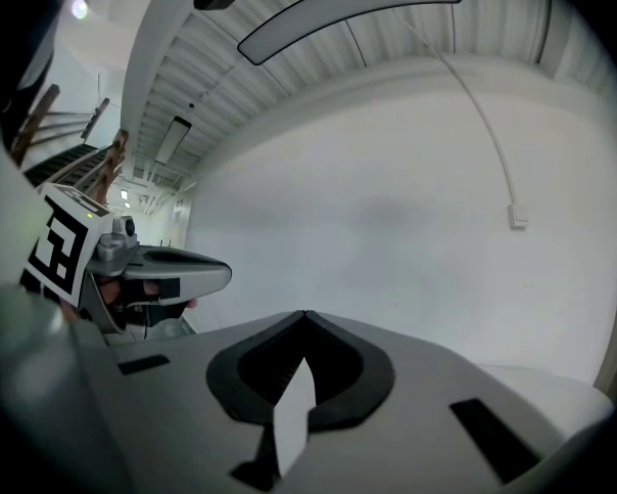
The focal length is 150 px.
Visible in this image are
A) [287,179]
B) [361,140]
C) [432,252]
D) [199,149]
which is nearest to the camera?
[432,252]

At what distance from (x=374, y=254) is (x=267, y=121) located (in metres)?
1.532

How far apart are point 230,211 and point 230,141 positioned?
3.593 feet

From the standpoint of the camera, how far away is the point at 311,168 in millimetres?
858

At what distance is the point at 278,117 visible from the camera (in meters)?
1.130

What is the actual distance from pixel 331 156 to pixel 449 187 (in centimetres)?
60.8

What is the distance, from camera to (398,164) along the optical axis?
0.595m

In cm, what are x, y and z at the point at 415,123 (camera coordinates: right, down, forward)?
(53.3, -60.9, 55.0)

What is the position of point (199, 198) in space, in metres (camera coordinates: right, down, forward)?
(-1.507, -0.652, 1.838)

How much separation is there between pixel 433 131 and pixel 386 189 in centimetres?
39.6

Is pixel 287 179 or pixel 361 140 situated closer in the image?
pixel 361 140

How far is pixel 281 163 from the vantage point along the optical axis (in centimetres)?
100.5

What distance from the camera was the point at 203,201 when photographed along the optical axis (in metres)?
1.717

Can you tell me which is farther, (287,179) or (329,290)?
(287,179)

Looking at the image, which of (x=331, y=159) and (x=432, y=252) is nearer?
(x=432, y=252)

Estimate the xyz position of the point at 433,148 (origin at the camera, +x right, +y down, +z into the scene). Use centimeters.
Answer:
(56.3, -43.4, 50.9)

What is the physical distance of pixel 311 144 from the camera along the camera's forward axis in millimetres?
882

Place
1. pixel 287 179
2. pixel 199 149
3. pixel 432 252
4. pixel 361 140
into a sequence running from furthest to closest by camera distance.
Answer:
1. pixel 199 149
2. pixel 287 179
3. pixel 361 140
4. pixel 432 252

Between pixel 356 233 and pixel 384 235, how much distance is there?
0.410 feet

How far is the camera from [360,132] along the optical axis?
0.709 metres

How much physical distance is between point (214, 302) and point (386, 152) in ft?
5.583

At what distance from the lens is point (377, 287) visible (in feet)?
1.964

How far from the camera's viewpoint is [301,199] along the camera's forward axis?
0.864 metres
